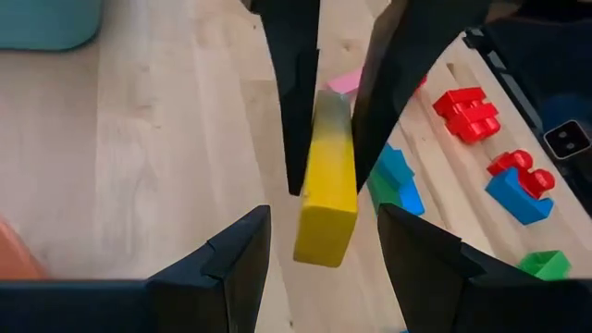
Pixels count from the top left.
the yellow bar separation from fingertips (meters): 0.032
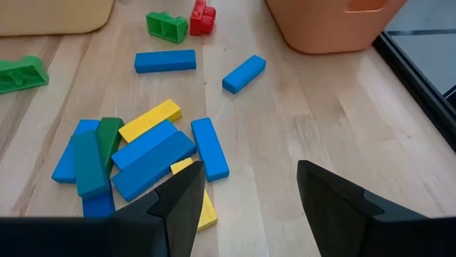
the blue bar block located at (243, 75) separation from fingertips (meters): 0.240
